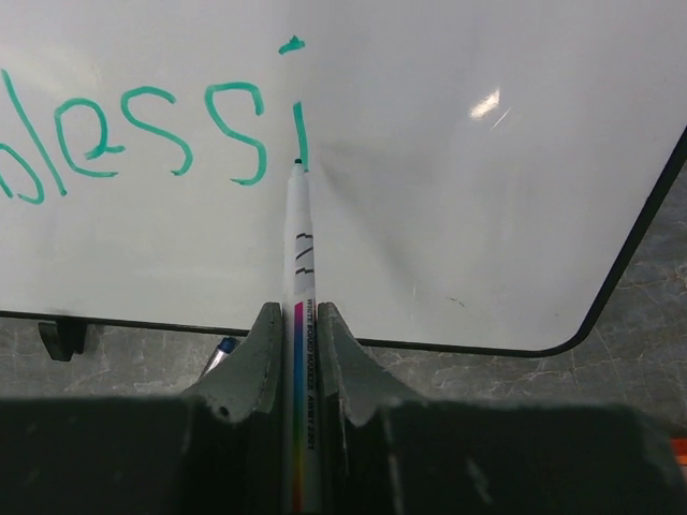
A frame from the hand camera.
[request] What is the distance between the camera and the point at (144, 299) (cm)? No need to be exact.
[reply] 27
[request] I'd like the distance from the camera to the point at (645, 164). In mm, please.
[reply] 187
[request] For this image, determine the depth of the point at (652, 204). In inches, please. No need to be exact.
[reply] 8
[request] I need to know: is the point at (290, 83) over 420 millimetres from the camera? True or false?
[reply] false
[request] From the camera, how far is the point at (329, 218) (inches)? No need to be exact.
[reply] 9
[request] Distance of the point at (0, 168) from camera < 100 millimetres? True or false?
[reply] false
